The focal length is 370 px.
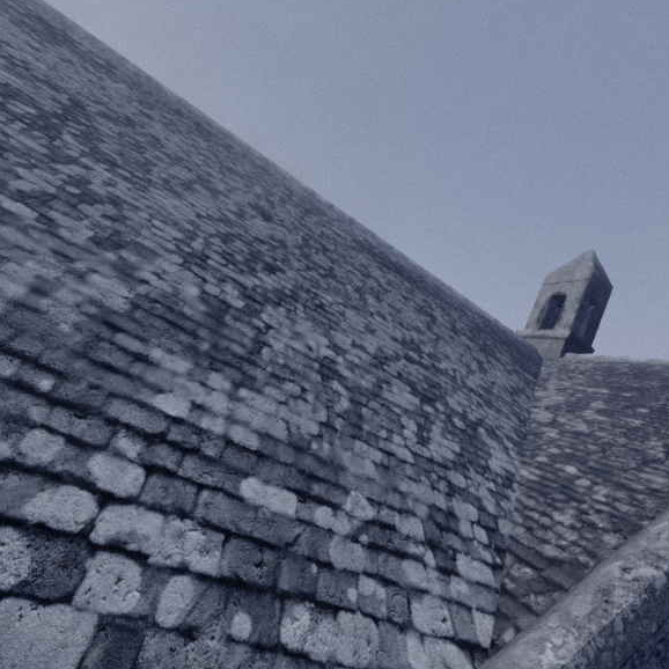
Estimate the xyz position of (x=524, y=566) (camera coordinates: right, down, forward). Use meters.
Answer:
(2.19, 2.67, 4.26)

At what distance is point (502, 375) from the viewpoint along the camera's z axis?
847 cm

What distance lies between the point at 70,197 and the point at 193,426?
2993mm

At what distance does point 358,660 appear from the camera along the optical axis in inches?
107

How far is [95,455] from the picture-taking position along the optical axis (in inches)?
102

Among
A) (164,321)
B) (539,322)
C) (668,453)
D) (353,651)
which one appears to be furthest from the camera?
(539,322)

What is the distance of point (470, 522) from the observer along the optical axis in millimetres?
4493

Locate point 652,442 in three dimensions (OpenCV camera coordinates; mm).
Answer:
(5061, 1721, 5919)

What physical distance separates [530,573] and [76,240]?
19.8 ft

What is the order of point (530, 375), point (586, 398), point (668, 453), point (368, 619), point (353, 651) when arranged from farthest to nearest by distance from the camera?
1. point (530, 375)
2. point (586, 398)
3. point (668, 453)
4. point (368, 619)
5. point (353, 651)

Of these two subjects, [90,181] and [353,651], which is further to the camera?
[90,181]

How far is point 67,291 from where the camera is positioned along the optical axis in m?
3.30

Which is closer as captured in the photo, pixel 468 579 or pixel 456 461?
pixel 468 579

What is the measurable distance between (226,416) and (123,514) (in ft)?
3.75

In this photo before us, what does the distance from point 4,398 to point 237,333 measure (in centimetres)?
212

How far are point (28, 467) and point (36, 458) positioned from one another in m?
0.06

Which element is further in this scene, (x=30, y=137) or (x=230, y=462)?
(x=30, y=137)

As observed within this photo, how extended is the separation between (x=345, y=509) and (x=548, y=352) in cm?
1047

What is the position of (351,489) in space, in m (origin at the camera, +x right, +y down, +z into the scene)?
(0.17, 1.56, 3.74)

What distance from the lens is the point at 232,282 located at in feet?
15.7

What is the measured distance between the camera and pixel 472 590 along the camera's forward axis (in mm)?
3818

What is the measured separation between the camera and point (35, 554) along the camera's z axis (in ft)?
6.82

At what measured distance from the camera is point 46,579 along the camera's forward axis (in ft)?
6.70
